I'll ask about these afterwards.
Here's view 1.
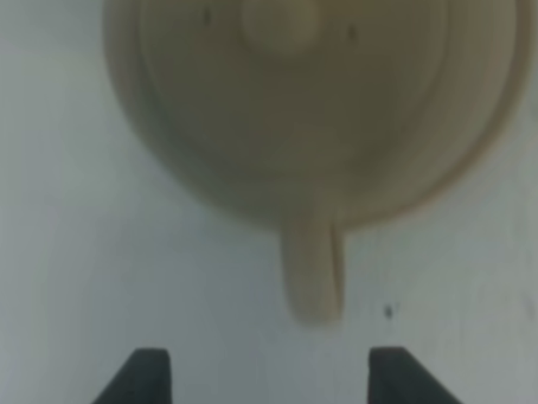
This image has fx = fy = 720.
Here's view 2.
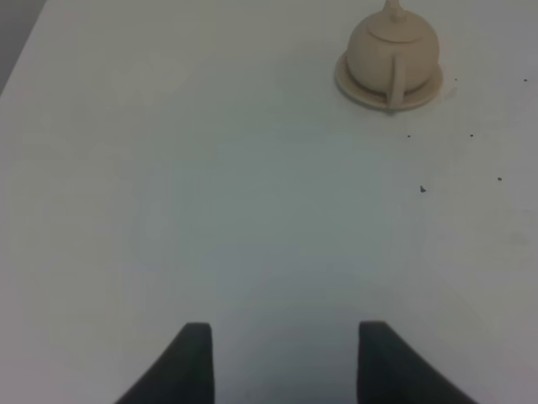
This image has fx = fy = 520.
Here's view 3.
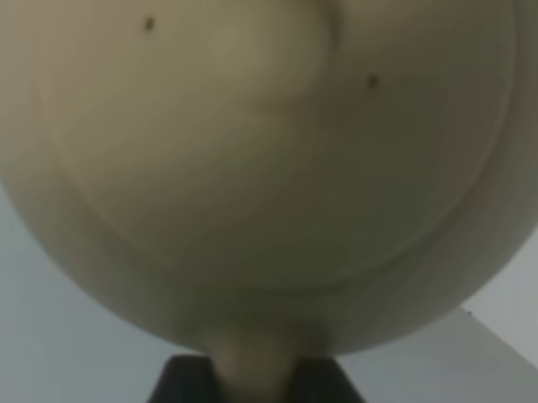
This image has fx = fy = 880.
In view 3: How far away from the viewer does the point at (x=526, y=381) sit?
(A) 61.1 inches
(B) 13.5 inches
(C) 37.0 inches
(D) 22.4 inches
B
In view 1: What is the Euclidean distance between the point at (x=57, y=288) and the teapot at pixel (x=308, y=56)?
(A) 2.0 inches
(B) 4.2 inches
B
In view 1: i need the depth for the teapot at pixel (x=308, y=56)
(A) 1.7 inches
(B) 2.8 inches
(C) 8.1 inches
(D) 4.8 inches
C
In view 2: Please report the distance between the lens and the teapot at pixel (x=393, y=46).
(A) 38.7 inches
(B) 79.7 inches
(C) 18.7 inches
C
